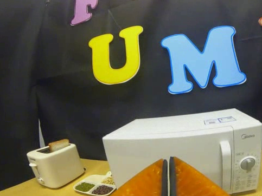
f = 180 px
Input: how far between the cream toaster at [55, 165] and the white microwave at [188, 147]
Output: about 47.4 centimetres
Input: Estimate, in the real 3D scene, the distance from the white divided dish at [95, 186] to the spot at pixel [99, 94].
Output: about 50.2 centimetres
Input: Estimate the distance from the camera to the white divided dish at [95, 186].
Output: about 56.5 centimetres
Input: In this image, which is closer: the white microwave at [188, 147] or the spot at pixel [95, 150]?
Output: the white microwave at [188, 147]
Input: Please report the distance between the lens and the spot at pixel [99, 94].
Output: about 88.9 centimetres
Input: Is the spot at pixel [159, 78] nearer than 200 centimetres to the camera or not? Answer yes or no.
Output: yes
